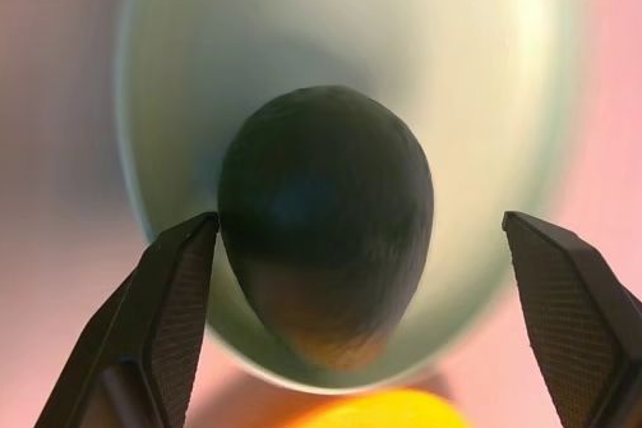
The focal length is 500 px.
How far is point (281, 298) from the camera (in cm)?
11.6
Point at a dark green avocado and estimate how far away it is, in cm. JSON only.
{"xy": [326, 221], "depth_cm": 10.6}
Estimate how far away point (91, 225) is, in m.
0.122
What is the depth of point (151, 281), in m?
0.095
